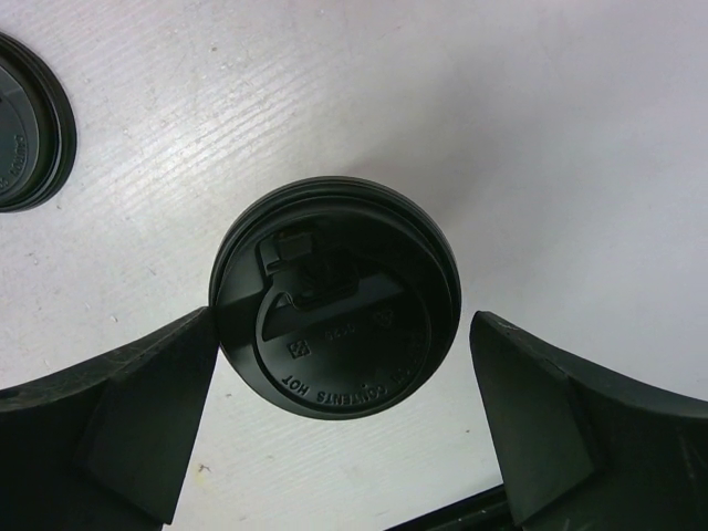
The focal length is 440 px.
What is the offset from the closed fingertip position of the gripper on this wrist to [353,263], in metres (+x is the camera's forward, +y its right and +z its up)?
(-0.012, 0.003, 0.019)

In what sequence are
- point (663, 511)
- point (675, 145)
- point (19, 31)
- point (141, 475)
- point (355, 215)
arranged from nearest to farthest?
point (663, 511) < point (141, 475) < point (355, 215) < point (19, 31) < point (675, 145)

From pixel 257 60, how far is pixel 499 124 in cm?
12.5

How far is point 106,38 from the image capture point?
0.678ft

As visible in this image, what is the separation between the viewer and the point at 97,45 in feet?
0.681

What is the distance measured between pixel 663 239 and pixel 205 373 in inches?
9.92

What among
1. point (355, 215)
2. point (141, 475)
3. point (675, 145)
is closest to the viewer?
point (141, 475)

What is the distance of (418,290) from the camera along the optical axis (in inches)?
5.56

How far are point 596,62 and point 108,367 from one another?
0.804 ft

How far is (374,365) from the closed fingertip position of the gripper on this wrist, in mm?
19

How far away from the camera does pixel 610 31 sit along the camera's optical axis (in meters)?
0.210

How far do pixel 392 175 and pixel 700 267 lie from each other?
0.189 metres

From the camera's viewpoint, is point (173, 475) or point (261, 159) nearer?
point (173, 475)

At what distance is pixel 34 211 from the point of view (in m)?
0.232

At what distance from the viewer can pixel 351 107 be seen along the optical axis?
0.219 metres

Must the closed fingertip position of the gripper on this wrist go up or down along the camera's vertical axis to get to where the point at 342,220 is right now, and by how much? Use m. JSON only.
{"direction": "up", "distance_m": 0.032}

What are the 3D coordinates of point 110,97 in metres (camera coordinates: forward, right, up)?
(0.215, -0.121, 0.083)

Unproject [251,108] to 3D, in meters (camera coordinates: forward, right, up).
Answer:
(0.218, -0.050, 0.078)

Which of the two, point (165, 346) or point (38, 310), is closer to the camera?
point (165, 346)

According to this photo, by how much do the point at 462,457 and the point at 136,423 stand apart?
248 mm

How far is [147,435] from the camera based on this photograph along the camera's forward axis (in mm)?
96

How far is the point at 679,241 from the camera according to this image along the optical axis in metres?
0.245

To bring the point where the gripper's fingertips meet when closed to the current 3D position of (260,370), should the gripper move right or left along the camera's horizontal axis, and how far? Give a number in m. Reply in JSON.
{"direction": "left", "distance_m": 0.029}

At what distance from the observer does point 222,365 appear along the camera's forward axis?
0.263 metres

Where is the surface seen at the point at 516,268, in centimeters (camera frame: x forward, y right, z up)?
(24.7, 9.3, -0.2)

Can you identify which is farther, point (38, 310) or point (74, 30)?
point (38, 310)

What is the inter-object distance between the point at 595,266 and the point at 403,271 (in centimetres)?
16.4
